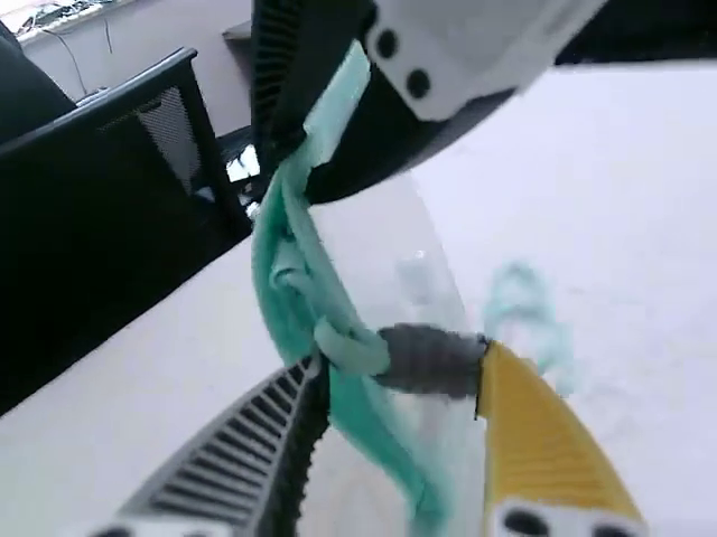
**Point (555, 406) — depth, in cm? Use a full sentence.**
The scene depth at point (555, 406) is 10.0 cm.

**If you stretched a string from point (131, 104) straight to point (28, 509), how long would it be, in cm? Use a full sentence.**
Point (131, 104) and point (28, 509) are 52.1 cm apart.

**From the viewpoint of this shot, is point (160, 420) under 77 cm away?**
yes

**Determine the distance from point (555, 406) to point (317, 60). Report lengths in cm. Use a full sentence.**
Taking depth into account, point (555, 406) and point (317, 60) are 9.9 cm apart.

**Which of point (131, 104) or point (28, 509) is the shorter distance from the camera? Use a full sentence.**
Of point (131, 104) and point (28, 509), nearest the camera position is point (28, 509).

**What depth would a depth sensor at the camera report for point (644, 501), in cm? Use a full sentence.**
The image puts point (644, 501) at a depth of 23.0 cm.

